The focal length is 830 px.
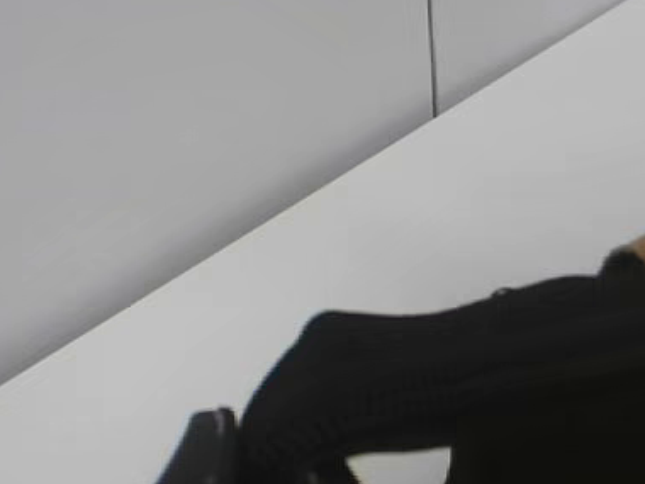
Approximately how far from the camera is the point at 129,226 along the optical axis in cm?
49.5

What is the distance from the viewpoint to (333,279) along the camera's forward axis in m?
0.489

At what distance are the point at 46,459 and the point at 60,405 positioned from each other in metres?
0.036

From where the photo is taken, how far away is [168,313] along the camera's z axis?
0.480m

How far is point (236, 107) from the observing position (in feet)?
1.683

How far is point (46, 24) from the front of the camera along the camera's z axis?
40.9 centimetres

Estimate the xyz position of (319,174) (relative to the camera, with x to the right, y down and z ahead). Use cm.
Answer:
(-0.2, -4.8, 59.0)

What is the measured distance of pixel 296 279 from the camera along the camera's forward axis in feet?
1.615

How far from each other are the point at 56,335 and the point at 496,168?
0.299 m

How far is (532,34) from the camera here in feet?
2.224

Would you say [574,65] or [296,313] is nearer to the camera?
[296,313]

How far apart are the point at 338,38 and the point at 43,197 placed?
219 millimetres

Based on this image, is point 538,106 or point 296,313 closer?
point 296,313

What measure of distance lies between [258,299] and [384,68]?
0.670 feet

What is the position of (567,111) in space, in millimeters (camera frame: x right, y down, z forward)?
(169, -91, 604)

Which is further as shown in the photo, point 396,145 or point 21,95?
point 396,145

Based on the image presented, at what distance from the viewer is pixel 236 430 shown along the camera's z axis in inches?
4.31

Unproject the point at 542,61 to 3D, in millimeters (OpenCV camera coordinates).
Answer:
(167, -138, 665)

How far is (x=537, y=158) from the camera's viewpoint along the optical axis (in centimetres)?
56.1

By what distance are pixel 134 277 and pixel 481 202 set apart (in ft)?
0.723

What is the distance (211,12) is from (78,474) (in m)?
0.260
